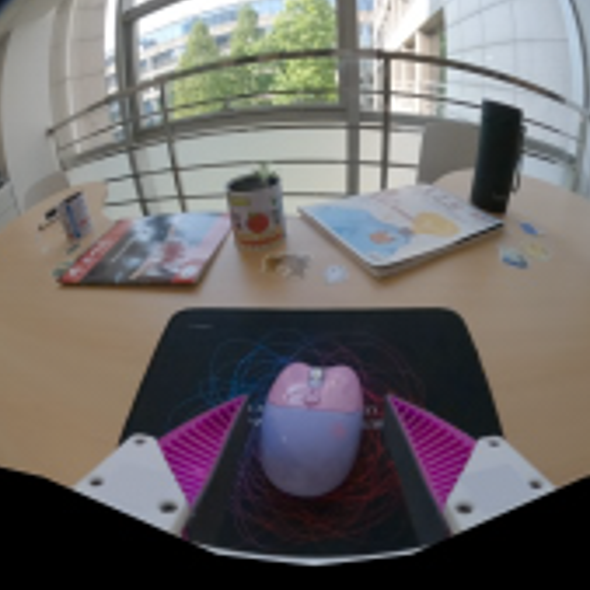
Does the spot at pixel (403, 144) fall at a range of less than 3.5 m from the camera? yes
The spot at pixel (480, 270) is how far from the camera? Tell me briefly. About 0.34 m from the camera.
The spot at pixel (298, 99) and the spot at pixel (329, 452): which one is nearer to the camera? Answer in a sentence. The spot at pixel (329, 452) sits closer.
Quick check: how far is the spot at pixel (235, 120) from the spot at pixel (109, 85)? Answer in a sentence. It's about 1.22 m.
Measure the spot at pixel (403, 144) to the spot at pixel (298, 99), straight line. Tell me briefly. approx 0.64 m
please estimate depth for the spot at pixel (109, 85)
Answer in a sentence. It's about 1.55 m away.
